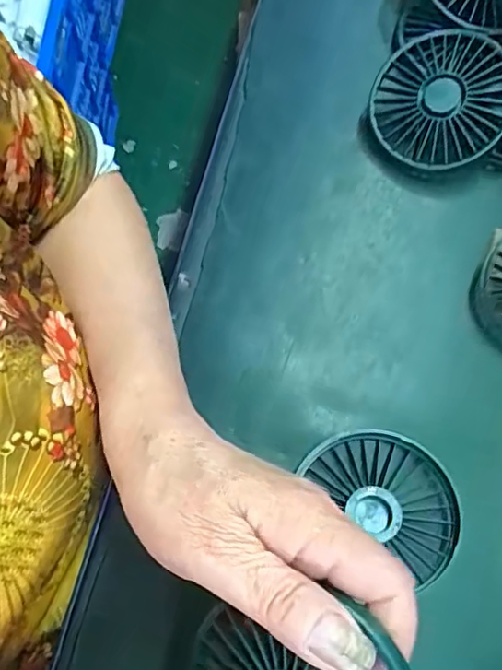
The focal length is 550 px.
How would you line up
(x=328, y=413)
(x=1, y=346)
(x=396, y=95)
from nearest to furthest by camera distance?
1. (x=1, y=346)
2. (x=328, y=413)
3. (x=396, y=95)

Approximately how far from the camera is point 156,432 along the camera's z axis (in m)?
0.201

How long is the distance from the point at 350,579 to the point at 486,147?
294 millimetres

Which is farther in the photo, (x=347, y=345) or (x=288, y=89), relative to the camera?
(x=288, y=89)

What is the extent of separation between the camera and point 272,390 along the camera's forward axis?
0.326 m

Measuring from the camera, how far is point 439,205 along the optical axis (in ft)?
1.239

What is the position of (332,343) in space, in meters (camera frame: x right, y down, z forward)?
(0.049, 0.009, 0.332)

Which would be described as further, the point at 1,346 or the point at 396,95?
the point at 396,95

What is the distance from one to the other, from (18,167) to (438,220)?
0.826 ft

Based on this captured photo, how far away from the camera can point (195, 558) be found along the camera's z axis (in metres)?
0.172

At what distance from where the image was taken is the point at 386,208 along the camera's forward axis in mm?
370

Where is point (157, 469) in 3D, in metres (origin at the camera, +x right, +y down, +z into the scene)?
(-0.033, 0.049, 0.188)

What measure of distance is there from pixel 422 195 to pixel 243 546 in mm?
284

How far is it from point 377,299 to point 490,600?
7.15 inches

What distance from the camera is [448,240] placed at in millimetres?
364

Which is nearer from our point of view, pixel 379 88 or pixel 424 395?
pixel 424 395

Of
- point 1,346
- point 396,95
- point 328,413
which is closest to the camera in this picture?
point 1,346

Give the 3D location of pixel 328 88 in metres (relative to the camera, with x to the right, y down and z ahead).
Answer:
(0.053, -0.164, 0.410)

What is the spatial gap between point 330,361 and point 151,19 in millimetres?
1592

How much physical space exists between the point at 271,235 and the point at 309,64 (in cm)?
14.1

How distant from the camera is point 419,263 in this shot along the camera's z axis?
0.357 m

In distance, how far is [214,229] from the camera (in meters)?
0.358

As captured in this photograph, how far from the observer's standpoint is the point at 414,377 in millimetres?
325
